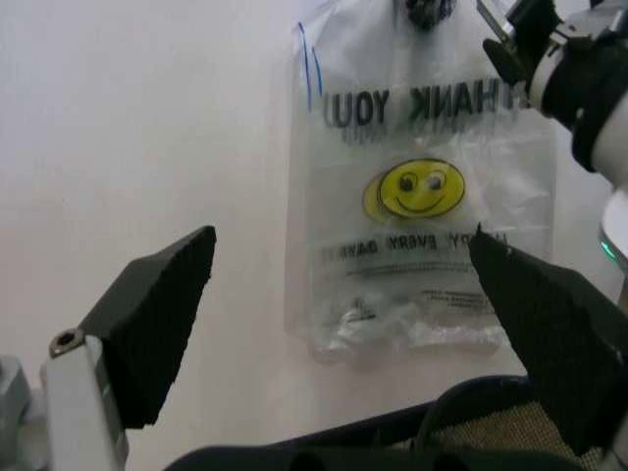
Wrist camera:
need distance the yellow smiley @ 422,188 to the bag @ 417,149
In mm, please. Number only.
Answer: 40
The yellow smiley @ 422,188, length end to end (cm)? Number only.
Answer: 13.3
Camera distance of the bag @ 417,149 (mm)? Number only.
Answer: 416
